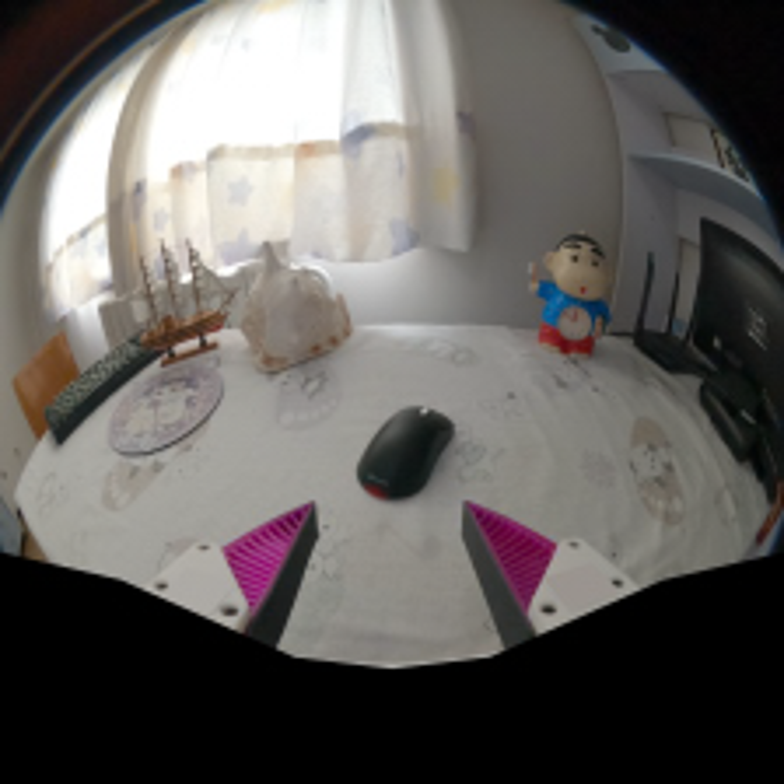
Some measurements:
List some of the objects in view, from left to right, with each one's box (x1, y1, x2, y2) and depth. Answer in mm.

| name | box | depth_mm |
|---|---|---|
| round patterned placemat | [108, 364, 224, 455] | 363 |
| wooden model sailing ship | [140, 242, 234, 364] | 451 |
| large white seashell | [242, 242, 354, 371] | 425 |
| black computer mouse | [357, 406, 455, 500] | 284 |
| cartoon boy figurine | [528, 234, 612, 357] | 453 |

